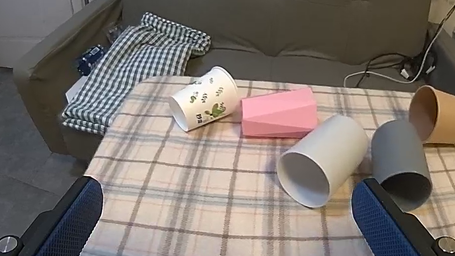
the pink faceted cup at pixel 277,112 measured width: 6.1 cm
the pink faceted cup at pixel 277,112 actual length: 9.8 cm
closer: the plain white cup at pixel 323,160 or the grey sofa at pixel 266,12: the plain white cup
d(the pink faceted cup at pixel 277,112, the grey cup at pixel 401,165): 16.8 cm
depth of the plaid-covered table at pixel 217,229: 29.3 cm
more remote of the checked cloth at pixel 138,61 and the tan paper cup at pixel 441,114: the checked cloth
